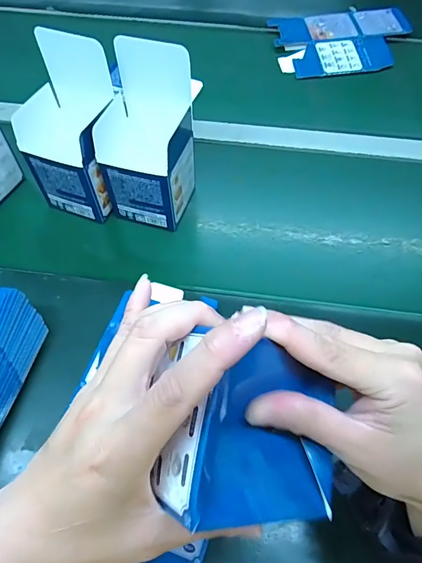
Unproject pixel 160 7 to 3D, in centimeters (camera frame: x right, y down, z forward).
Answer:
(-9.3, -50.0, 72.4)

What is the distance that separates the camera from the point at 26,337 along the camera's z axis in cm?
39.6

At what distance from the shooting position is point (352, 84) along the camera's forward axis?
0.63m

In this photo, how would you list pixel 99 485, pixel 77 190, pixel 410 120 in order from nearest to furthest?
1. pixel 99 485
2. pixel 77 190
3. pixel 410 120

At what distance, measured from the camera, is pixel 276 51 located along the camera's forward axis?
66.3 centimetres

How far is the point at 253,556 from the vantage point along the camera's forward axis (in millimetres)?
335

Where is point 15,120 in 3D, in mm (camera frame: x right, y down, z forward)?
(-207, -170, 424)

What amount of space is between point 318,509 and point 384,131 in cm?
53.6

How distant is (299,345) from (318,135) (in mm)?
470

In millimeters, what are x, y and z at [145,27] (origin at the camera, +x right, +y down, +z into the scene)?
(-112, -437, 684)

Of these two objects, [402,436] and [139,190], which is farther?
[139,190]

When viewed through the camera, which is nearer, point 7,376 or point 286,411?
point 286,411

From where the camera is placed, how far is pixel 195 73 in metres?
0.63

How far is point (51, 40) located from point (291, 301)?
0.37 meters

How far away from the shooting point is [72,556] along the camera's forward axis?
6.59 inches

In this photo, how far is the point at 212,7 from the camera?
2.396 feet

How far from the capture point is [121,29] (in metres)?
0.69

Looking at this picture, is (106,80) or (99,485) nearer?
(99,485)

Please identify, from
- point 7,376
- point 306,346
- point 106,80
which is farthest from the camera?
point 106,80

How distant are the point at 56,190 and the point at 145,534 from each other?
405 mm

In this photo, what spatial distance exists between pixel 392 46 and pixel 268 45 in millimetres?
201

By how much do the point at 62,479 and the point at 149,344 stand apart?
63mm

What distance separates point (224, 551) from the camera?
1.101ft
